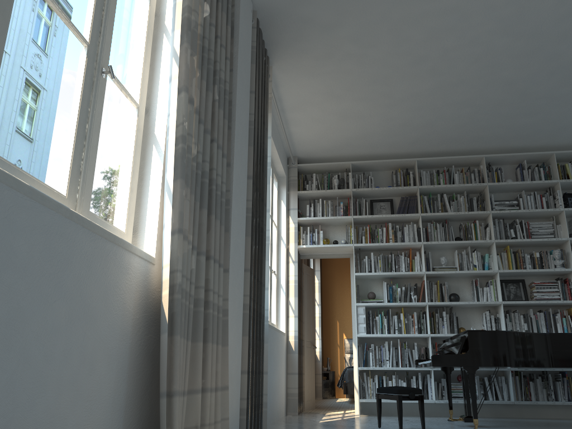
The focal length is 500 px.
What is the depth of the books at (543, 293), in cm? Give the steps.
Opposite edges: (530, 293), (560, 293)
Physical size ≈ 35.0 cm
Apparent size = 560 - 530 = 30 px
Distance from the camera = focal length * physical size / apparent size = 500 * 35.0 / 30 = 583.3 cm
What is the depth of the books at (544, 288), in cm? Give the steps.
Opposite edges: (530, 288), (557, 287)
Physical size ≈ 32.2 cm
Apparent size = sqrt((557 - 530)^2 + (288 - 287)^2) = 27 px
Distance from the camera = focal length * physical size / apparent size = 500 * 32.2 / 27 = 596.3 cm
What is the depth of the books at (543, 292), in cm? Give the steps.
Opposite edges: (530, 292), (559, 292)
Physical size ≈ 34.2 cm
Apparent size = 559 - 530 = 29 px
Distance from the camera = focal length * physical size / apparent size = 500 * 34.2 / 29 = 589.7 cm
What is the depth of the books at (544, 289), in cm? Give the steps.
Opposite edges: (530, 289), (558, 288)
Physical size ≈ 33.7 cm
Apparent size = sqrt((558 - 530)^2 + (289 - 288)^2) = 28 px
Distance from the camera = focal length * physical size / apparent size = 500 * 33.7 / 28 = 601.8 cm
